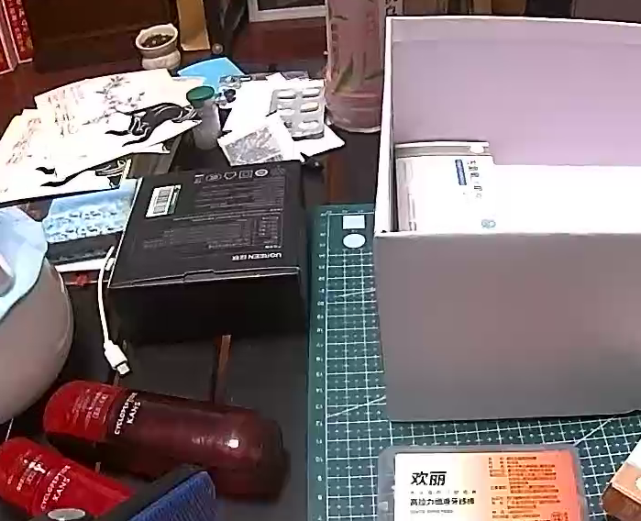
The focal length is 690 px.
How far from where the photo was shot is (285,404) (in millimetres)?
326

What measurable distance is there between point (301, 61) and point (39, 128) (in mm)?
238

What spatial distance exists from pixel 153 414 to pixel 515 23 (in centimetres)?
29.8

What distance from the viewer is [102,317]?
1.220 ft

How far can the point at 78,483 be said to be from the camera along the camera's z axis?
267 mm

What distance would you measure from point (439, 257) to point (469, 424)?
0.103 m

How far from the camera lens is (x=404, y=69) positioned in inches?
16.27

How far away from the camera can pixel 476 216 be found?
384 millimetres

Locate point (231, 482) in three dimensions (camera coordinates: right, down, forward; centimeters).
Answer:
(-4.0, 9.4, 28.3)

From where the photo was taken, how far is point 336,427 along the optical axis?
1.020ft

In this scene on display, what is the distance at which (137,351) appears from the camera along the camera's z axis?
1.185 ft

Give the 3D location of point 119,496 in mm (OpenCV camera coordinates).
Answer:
(-85, 94, 260)

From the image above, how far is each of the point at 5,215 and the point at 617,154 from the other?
1.266 feet

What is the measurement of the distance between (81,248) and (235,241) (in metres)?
0.111

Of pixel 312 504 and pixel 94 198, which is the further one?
pixel 94 198

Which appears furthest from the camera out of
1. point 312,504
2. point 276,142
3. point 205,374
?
point 276,142

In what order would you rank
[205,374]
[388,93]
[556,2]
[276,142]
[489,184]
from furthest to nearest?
[556,2], [276,142], [489,184], [205,374], [388,93]

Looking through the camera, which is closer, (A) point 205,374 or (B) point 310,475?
(B) point 310,475

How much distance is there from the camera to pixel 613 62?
39.1 cm

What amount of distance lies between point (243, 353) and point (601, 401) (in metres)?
0.181

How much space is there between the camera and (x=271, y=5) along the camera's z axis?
79.39 inches

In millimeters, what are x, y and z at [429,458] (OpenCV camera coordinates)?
(42, 78, 260)

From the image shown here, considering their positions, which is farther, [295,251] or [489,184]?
[489,184]
